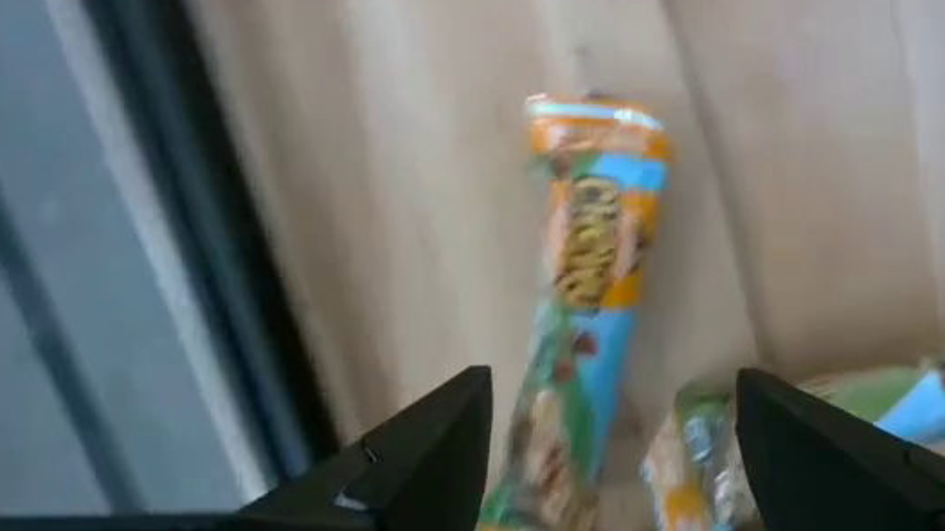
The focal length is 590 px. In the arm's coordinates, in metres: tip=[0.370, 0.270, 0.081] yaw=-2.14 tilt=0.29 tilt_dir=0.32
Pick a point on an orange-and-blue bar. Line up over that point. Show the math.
Orange-and-blue bar: pixel (589, 269)
Going straight down, the gripper lands at: (645, 319)
Error right in the image ≈ -0.012 m
Error up in the image ≈ 0.017 m
Image right, in the arm's axes = (cos(yaw), sin(yaw)) = (cos(-2.14), sin(-2.14)) = (-0.539, -0.842)
Image up, in the arm's axes = (-sin(yaw), cos(yaw)) = (0.842, -0.539)
Move = error right × image right + error up × image up = -0.012 × (-0.539, -0.842) + 0.017 × (0.842, -0.539) = (0.021, 0.001) m
New position = tip + move = (0.370, 0.270) + (0.021, 0.001) = (0.391, 0.271) m
Length of the move = √(0.021² + 0.001²) = 0.021 m
Lined up already (within 0.02 m)? 0.021 ≥ 0.02, so no
